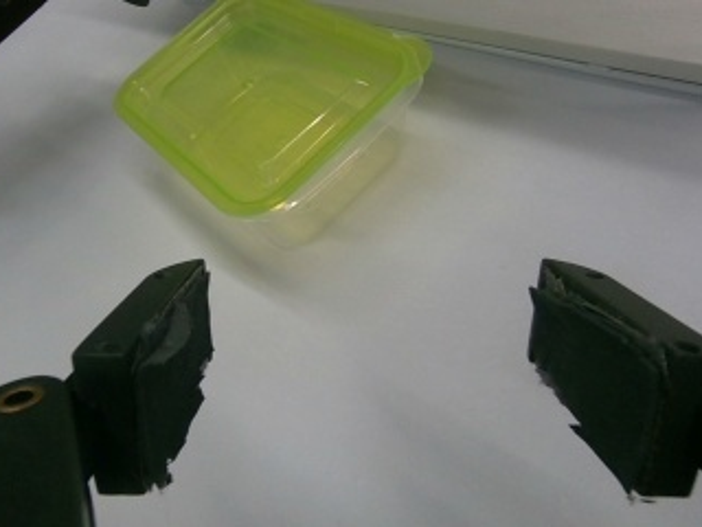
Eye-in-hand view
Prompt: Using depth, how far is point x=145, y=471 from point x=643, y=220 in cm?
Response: about 19.6 cm

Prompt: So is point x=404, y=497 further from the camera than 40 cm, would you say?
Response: no

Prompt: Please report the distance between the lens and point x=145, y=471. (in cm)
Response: about 6.9 cm

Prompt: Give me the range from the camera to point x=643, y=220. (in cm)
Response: about 19.2 cm

